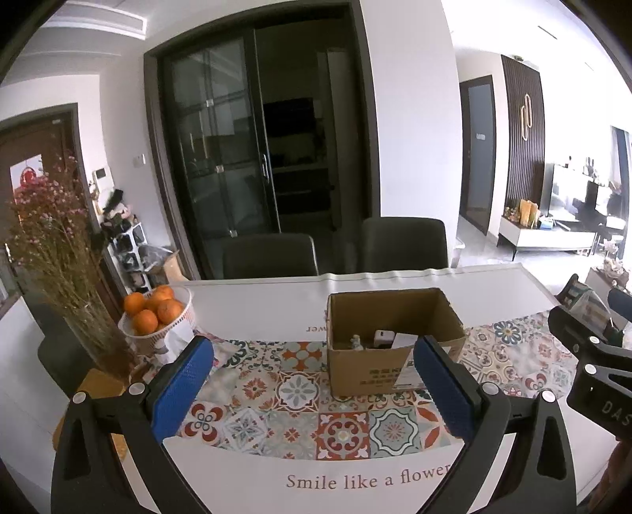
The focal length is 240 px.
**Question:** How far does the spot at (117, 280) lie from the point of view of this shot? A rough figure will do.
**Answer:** 5 ft

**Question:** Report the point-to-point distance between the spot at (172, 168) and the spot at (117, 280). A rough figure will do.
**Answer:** 4 ft

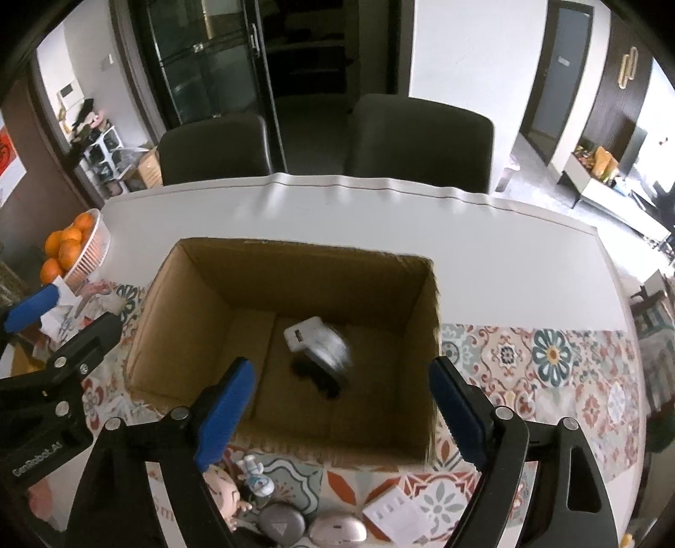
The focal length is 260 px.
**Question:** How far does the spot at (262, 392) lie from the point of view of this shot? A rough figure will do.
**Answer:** 1 ft

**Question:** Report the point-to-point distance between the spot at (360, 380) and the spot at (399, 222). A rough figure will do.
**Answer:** 1 ft

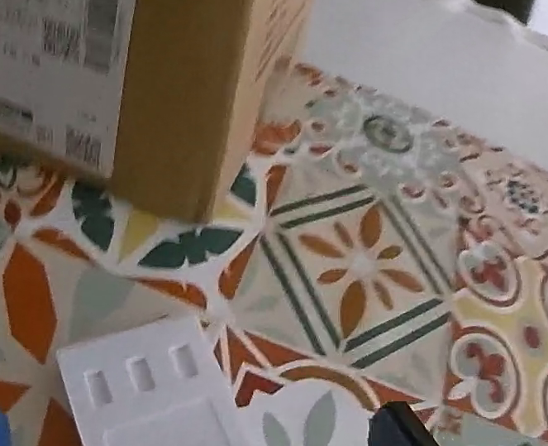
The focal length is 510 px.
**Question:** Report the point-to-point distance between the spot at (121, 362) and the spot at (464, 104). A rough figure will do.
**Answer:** 1 ft

